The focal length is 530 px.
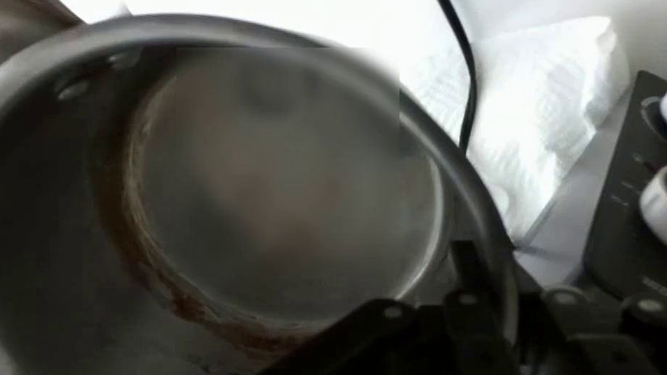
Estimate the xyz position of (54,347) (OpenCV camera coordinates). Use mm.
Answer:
(-86, 50, 171)

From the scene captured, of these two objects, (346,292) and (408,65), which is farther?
(408,65)

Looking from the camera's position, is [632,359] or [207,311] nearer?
[632,359]

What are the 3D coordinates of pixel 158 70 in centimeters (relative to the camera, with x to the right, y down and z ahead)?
(-5.2, -3.5, 16.7)

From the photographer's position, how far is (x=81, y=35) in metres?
0.123

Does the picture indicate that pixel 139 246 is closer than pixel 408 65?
Yes

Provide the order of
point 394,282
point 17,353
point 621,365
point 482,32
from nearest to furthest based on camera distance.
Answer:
point 621,365 < point 17,353 < point 394,282 < point 482,32

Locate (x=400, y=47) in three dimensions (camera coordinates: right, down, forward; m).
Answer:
(0.049, -0.101, 0.387)

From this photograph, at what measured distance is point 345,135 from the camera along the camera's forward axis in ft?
0.570

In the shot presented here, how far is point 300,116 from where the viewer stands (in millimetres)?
173

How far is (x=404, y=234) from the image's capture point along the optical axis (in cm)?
18.7

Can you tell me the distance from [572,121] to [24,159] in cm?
30.5

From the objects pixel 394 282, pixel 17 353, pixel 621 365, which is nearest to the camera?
pixel 621 365

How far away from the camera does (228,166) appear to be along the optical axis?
187 mm

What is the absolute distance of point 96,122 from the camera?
168 mm

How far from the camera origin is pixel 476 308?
119 mm

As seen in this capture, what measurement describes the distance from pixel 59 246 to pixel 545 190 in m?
0.309

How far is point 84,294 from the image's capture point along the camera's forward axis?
18.2 cm

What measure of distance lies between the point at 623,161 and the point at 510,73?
14.6 cm

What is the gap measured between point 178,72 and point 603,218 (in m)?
0.160

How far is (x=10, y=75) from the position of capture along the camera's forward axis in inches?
5.00

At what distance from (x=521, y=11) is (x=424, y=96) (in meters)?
0.090
